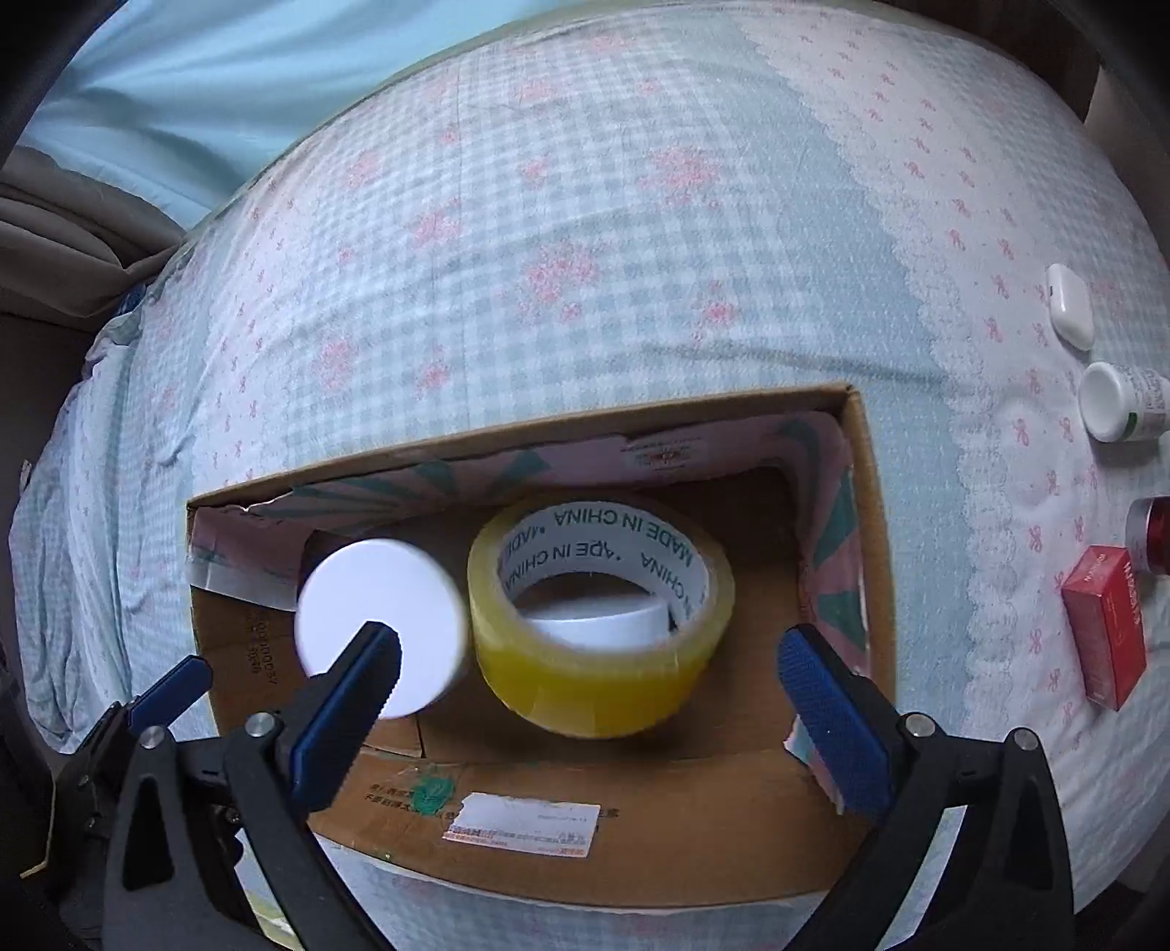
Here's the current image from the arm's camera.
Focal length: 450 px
Query: Quick check: width of the tape at (575, 688), in millimetres?
Result: about 88 mm
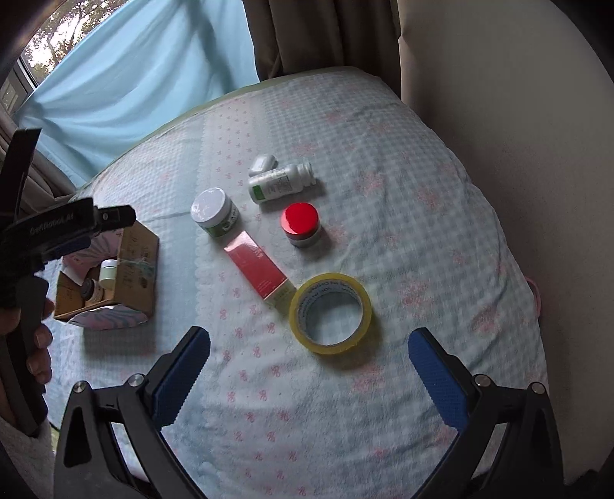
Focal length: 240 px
Query: Quick check: width of the red-lidded tin at (299, 220), in millimetres?
Result: about 50 mm
